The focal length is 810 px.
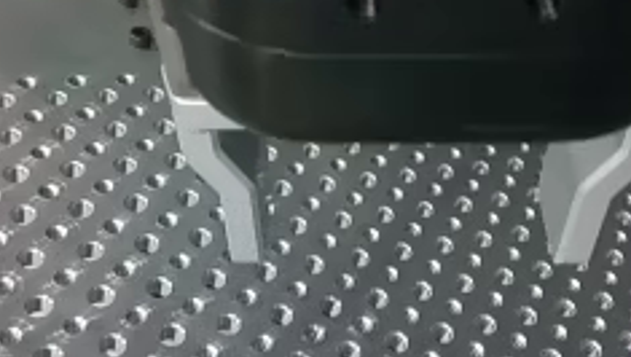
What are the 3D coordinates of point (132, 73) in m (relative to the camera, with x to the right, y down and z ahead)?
(-0.080, -0.046, 0.365)

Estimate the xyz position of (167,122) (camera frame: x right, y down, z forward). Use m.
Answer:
(-0.063, -0.024, 0.352)

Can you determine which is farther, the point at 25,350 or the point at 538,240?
the point at 538,240

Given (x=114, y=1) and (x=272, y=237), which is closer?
(x=272, y=237)

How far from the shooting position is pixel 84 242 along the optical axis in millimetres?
300

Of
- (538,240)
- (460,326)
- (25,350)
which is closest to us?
(25,350)

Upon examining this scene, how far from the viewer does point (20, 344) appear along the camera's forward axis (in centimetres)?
26.7

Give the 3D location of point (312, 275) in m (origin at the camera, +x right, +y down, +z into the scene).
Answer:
(-0.001, 0.037, 0.313)

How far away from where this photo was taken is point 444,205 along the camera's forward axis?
0.356 meters

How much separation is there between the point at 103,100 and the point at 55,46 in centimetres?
3.7

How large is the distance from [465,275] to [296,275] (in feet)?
0.236

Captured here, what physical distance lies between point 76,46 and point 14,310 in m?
0.138

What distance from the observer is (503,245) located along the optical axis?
1.143 feet

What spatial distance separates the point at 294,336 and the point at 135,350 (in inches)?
2.18

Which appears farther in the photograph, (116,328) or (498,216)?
(498,216)

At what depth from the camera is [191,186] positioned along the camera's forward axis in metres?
0.330

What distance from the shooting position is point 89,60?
0.365 metres

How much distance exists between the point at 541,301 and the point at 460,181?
68 millimetres

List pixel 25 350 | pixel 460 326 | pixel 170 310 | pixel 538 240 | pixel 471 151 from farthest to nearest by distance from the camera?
pixel 471 151 > pixel 538 240 > pixel 460 326 > pixel 170 310 > pixel 25 350

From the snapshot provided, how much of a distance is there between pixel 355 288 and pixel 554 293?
0.087 m

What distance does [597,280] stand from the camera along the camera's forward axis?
1.141 feet

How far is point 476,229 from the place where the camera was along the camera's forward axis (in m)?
0.351

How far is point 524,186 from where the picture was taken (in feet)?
1.237
